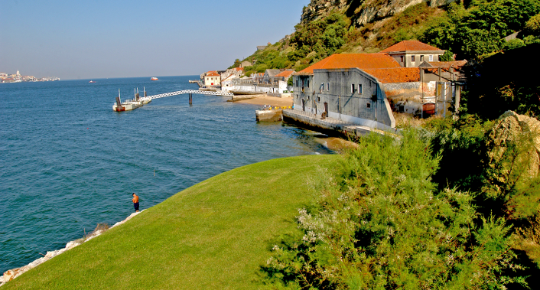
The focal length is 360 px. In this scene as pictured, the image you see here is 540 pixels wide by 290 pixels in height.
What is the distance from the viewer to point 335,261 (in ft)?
18.3

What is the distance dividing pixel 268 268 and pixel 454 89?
2354 centimetres

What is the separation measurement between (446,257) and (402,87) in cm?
2693

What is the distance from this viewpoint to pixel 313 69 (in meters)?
45.2

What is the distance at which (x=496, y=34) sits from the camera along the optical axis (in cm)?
3991

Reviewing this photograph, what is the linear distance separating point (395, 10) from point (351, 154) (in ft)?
265

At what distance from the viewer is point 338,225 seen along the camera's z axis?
5922mm

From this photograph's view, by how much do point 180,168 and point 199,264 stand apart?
66.5 ft

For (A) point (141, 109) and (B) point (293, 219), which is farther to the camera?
(A) point (141, 109)

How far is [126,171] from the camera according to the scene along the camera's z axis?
28531mm

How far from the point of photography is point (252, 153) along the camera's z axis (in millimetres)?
32375

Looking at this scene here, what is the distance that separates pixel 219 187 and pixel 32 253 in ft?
30.8

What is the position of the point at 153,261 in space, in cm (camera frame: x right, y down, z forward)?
(-308, 307, 945)

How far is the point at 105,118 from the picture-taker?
63.5 m

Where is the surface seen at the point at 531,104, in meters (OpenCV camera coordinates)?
(10.47, -1.62, 14.28)

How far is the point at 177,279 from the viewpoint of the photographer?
334 inches

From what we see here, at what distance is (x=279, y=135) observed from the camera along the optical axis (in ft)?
133

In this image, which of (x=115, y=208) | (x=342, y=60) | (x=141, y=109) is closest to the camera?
(x=115, y=208)

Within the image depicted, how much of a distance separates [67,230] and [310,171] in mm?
13045

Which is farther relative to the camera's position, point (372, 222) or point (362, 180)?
point (362, 180)

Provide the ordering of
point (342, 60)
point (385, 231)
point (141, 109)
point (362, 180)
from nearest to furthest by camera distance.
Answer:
point (385, 231)
point (362, 180)
point (342, 60)
point (141, 109)

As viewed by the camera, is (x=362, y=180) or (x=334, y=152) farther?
(x=334, y=152)

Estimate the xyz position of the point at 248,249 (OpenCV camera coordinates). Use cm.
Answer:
(-55, 273, 939)
